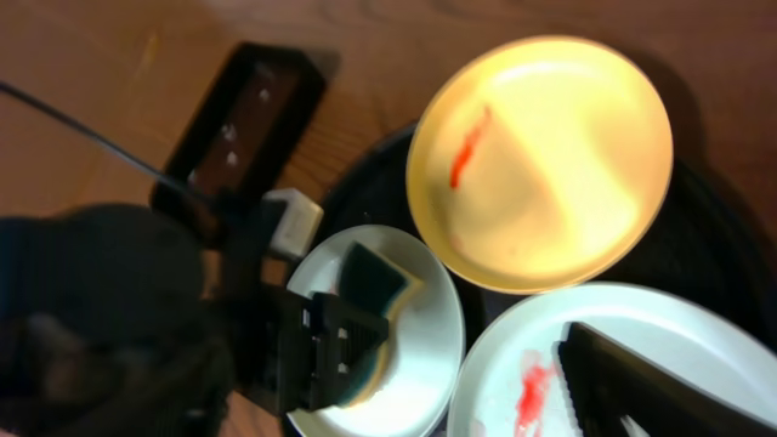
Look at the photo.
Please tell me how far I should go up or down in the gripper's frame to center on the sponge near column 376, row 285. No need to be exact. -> Down by 4 inches.
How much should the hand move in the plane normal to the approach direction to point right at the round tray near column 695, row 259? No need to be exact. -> Right by 7 inches, down by 2 inches.
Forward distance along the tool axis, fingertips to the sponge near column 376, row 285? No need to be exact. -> 8 inches.
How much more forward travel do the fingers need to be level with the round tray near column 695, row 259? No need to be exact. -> 5 inches.
